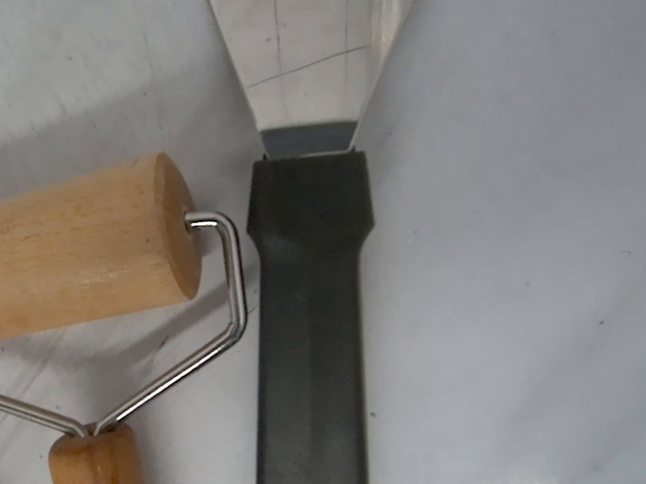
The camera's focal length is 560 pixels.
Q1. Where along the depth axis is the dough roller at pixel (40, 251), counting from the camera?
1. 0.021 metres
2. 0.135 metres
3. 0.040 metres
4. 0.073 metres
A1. 2

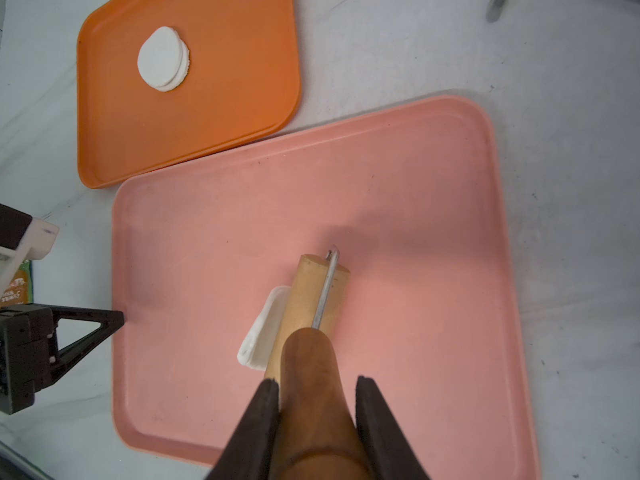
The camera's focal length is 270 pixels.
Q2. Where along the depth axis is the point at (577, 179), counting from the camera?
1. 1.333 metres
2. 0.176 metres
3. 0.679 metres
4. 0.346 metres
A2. 2

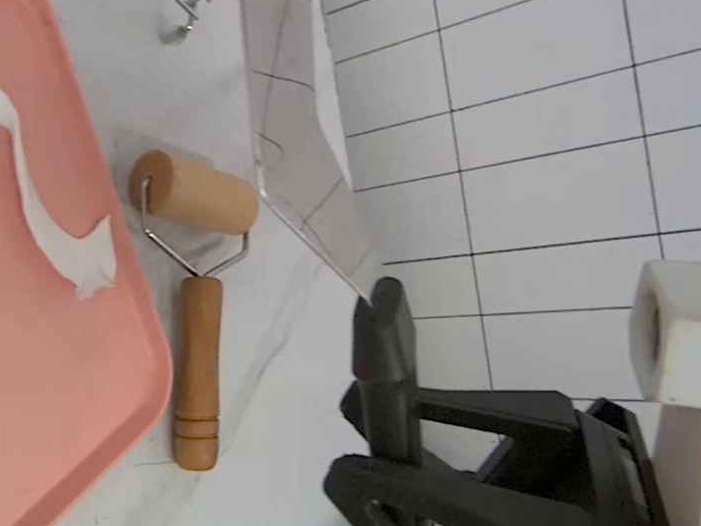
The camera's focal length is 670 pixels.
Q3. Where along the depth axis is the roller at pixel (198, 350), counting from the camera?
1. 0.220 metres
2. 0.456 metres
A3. 2

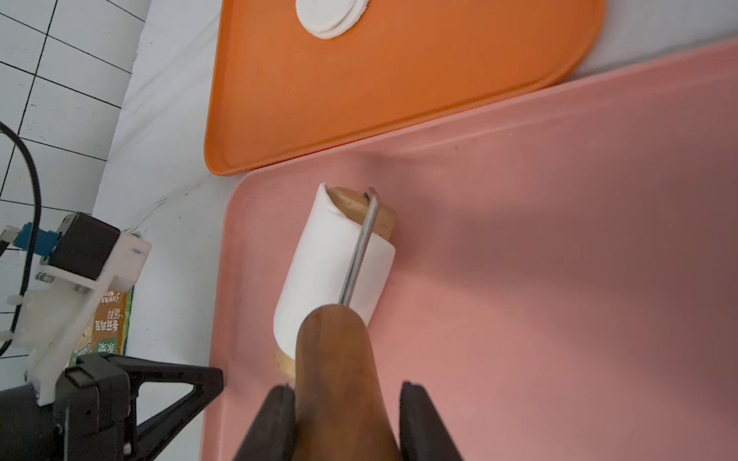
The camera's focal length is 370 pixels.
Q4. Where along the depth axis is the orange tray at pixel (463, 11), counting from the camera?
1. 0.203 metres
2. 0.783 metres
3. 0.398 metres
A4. 1

